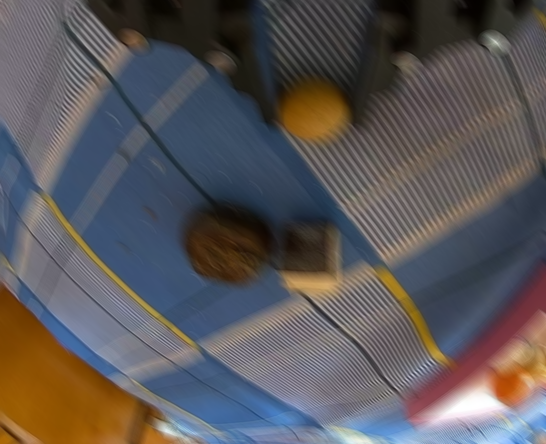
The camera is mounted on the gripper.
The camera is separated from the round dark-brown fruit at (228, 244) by 13.5 centimeters.
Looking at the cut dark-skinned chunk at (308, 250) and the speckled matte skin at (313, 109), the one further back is the cut dark-skinned chunk.
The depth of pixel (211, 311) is 19.2 centimeters.
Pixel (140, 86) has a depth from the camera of 12.3 centimeters.
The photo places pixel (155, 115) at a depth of 12.9 centimeters.
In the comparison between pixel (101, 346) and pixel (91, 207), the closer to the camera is pixel (91, 207).
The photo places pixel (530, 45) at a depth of 7.6 centimeters.
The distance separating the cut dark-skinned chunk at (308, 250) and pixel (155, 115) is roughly 9.7 centimeters.
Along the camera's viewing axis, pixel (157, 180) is 14.8 centimeters out.
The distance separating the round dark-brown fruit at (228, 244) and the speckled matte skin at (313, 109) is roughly 7.1 centimeters.
